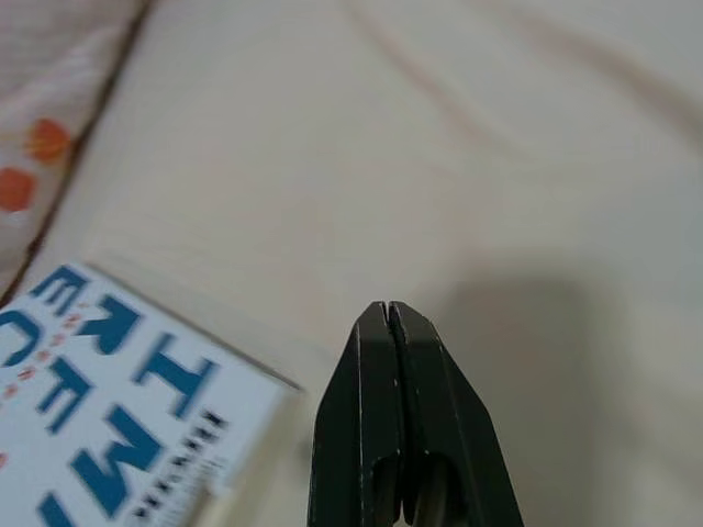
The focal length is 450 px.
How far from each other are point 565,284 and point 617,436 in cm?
4.9

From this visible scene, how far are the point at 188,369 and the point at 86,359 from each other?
7.4cm

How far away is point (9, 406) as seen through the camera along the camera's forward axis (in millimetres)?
241

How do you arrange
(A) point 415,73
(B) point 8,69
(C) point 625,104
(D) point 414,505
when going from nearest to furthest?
(D) point 414,505 < (C) point 625,104 < (A) point 415,73 < (B) point 8,69

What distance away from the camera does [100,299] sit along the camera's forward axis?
0.27m

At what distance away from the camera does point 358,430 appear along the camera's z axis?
0.07 m

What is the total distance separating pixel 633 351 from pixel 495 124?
0.11 meters

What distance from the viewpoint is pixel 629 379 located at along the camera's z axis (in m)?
0.13

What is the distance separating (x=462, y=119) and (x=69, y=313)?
0.25 meters

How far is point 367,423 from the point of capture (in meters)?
0.07

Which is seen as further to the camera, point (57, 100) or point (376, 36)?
point (57, 100)

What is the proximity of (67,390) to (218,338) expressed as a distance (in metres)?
0.09

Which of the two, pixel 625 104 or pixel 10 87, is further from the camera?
pixel 10 87

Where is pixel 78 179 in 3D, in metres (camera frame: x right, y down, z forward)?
(-0.249, -0.072, 0.401)

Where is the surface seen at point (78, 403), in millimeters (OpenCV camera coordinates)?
(-140, 74, 225)

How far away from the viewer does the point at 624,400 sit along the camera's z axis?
0.424 ft

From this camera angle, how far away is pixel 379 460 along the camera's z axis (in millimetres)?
64

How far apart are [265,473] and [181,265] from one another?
13.0 cm

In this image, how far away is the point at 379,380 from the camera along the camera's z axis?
0.08 metres

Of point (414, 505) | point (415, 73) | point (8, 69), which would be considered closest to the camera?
point (414, 505)

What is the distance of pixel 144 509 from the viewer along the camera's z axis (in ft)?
0.59

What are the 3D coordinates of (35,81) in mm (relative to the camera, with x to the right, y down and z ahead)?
(-263, -147, 367)

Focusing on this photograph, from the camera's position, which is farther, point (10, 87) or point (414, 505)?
point (10, 87)
